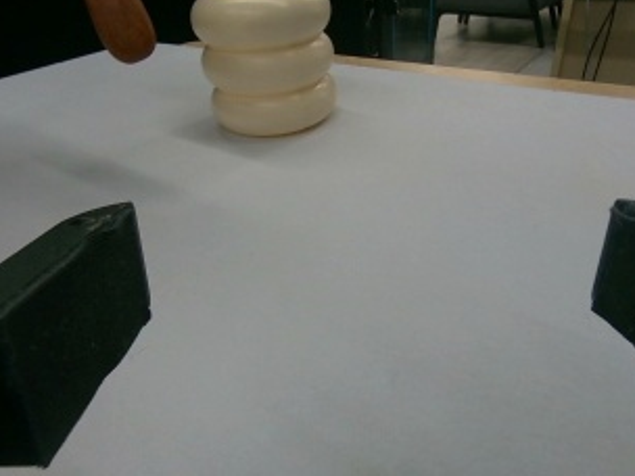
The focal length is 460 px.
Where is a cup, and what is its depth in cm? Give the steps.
Pixel: (264, 59)
Edges: (200, 64), (334, 53)
Span in the image = √((334 - 200)² + (64 - 53)²) = 134 px
Physical span ≈ 10.0 cm
Distance = focal length · physical span / span in the image = 460 · 10.0 / 134 = 34.3 cm
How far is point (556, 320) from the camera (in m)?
0.181
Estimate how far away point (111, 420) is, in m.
0.159
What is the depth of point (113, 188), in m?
0.302
